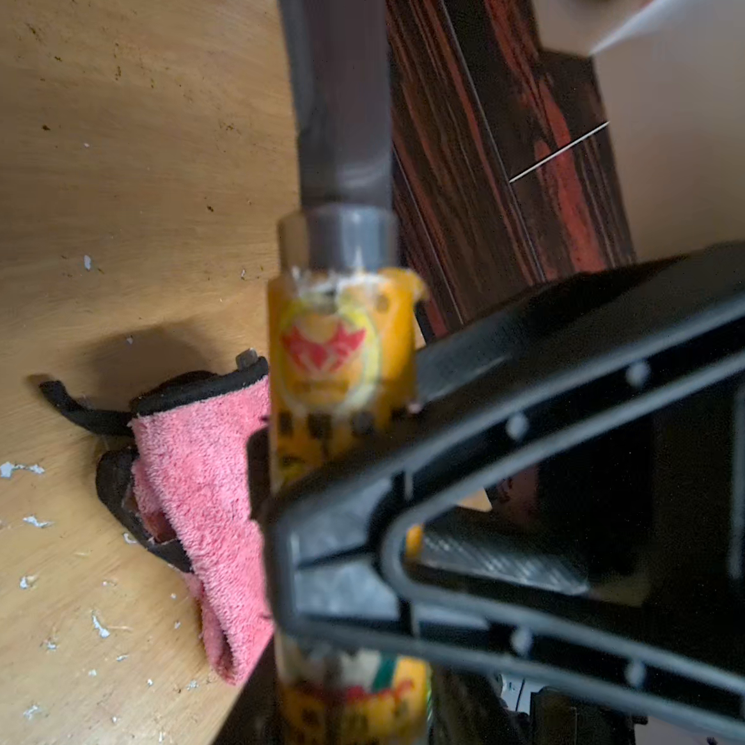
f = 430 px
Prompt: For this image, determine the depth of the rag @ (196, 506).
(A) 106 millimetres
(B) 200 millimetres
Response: B

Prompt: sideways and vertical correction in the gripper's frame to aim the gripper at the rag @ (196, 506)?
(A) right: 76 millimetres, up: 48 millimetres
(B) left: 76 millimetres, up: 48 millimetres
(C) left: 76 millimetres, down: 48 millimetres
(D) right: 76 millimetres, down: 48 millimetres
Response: C

